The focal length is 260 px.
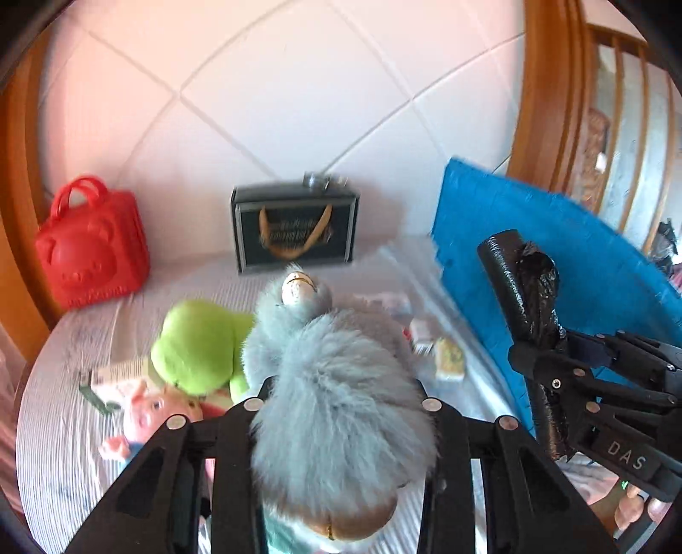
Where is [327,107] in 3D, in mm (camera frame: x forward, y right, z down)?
(525, -28, -438)

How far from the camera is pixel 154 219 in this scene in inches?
20.76

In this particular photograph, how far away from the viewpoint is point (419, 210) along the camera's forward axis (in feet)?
2.596

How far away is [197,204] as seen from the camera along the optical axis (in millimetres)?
556

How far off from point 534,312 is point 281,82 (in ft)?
2.092

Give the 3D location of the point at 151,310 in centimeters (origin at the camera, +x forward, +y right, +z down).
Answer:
(45.9, -40.5, 4.8)

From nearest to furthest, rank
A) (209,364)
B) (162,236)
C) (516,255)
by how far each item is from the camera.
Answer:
(516,255) < (209,364) < (162,236)

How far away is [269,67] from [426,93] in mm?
431

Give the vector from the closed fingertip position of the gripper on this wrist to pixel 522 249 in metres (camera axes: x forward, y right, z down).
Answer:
(0.002, 0.114, -0.059)

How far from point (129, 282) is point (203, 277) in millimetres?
187

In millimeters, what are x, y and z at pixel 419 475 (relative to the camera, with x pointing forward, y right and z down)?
(55, 21, 50)

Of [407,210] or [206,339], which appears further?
[407,210]

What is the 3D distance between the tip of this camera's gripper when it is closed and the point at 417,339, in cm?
35.2

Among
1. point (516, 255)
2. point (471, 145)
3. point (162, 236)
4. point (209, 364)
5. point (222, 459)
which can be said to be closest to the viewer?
point (222, 459)

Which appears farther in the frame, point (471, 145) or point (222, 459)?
point (471, 145)

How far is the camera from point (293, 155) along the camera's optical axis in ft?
1.890

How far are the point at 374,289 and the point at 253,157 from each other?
42.4cm

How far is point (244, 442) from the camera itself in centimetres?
6.0

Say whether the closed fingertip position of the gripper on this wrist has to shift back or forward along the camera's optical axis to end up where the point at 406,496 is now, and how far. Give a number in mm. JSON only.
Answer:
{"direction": "forward", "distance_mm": 116}

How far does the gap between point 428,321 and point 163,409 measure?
1.586ft

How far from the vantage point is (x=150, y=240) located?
21.67 inches

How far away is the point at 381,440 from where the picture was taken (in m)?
0.063

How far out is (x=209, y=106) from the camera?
429 mm

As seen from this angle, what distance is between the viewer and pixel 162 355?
22.4 cm

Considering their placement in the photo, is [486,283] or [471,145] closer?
[486,283]

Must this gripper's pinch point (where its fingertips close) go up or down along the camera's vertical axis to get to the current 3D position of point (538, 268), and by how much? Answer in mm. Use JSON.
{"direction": "up", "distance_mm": 47}

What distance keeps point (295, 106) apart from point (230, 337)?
53.4 cm
